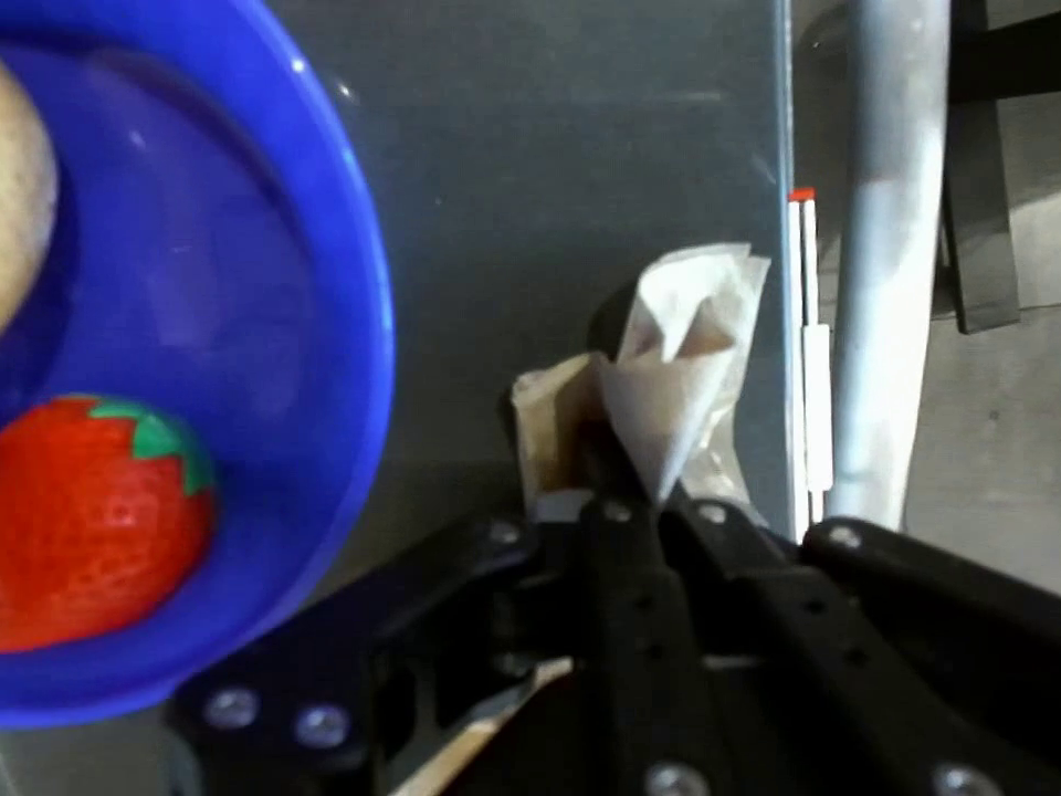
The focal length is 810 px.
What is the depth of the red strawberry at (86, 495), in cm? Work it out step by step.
Physical size ~ 4.2 cm
Opposite edges: (67, 641), (100, 398)
Size in pixels = sqrt((100 - 67)**2 + (641 - 398)**2) = 245 px
Distance = focal length * physical size / size in pixels = 810 * 4.2 / 245 = 13.9 cm
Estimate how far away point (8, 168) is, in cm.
12.3
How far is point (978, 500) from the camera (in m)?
1.110
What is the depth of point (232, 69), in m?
0.132
